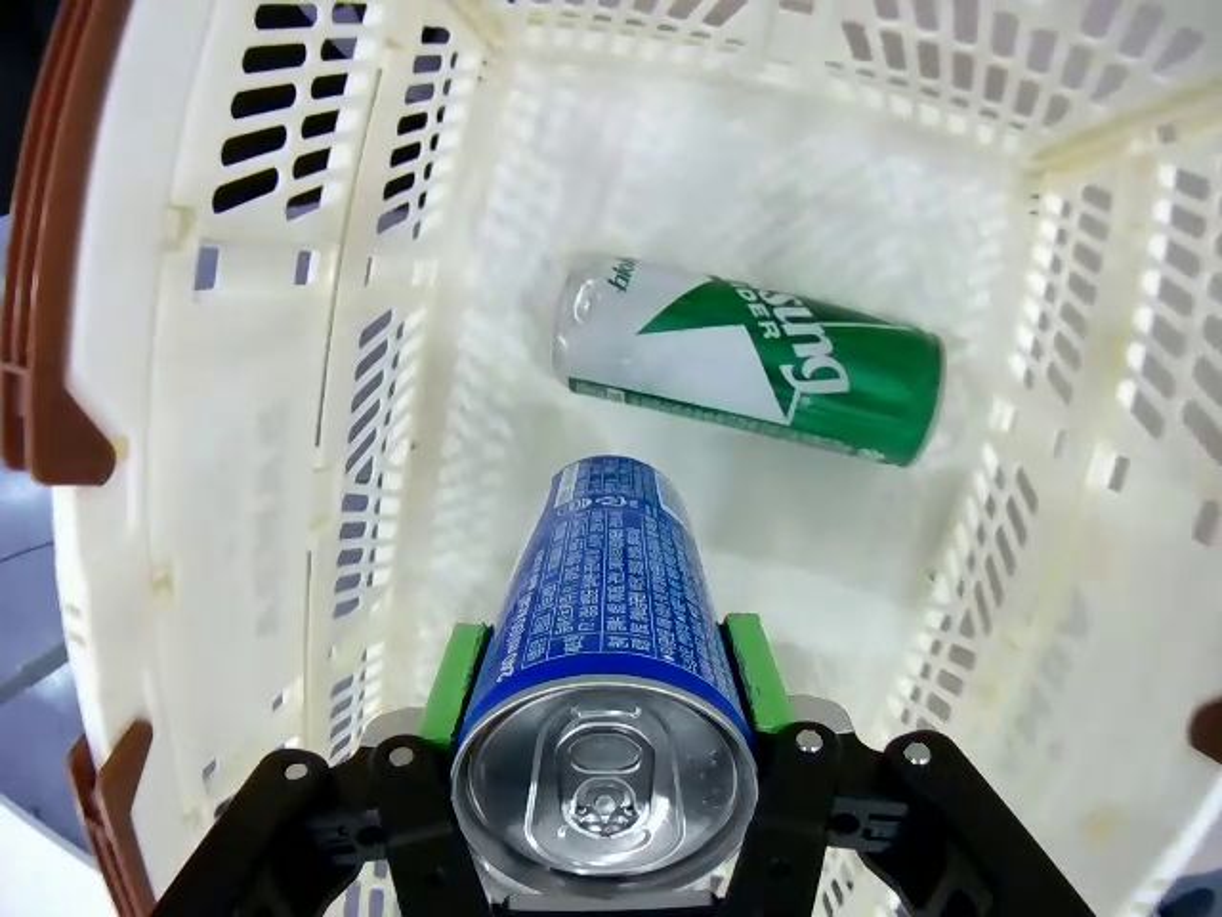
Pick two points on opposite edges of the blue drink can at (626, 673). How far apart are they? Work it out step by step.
Physical size: about 4.4 cm
Edge pixels: (478, 673), (732, 673)
Size in pixels = 732 - 478 = 254 px
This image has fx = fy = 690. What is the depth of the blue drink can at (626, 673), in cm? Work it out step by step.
Distance = focal length * physical size / size in pixels = 690 * 4.4 / 254 = 12.0 cm
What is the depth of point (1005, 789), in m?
0.170
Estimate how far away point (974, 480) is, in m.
0.257
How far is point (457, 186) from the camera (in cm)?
26.3
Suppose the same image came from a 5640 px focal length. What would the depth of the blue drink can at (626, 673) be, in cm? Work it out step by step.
Distance = focal length * physical size / size in pixels = 5640 * 4.4 / 254 = 97.7 cm
